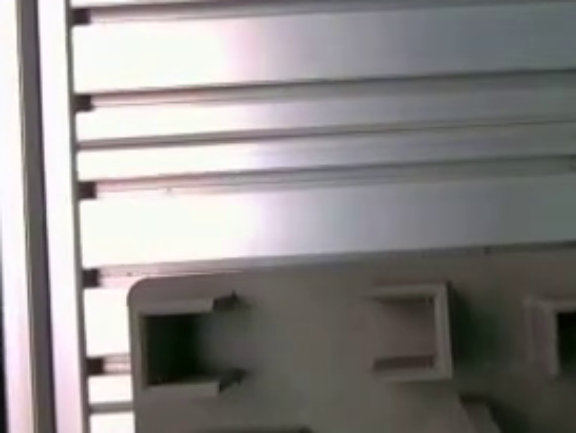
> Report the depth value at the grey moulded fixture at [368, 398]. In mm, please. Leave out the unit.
370
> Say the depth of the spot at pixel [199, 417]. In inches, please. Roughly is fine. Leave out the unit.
15
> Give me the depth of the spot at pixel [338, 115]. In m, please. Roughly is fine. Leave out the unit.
0.38
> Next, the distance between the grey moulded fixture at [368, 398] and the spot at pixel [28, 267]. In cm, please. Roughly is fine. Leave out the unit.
16
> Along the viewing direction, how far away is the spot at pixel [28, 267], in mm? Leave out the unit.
399
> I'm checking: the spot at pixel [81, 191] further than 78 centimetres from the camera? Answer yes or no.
No
